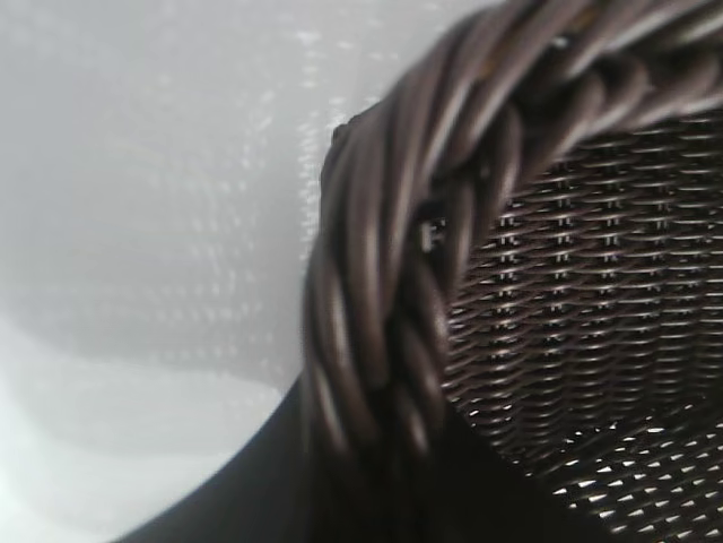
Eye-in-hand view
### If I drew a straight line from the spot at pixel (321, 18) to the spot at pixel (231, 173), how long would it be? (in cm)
5.5 cm

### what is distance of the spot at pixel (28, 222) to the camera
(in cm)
17.2 cm

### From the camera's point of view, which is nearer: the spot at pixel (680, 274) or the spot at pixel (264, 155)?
The spot at pixel (264, 155)

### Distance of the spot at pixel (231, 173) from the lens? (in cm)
18.5 cm

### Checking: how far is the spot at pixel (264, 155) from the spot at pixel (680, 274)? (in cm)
16.1 cm

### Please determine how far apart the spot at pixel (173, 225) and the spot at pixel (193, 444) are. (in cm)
8.2 cm

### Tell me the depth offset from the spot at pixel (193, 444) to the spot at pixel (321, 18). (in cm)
-3.2 cm

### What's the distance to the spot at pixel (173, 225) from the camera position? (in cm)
18.5 cm

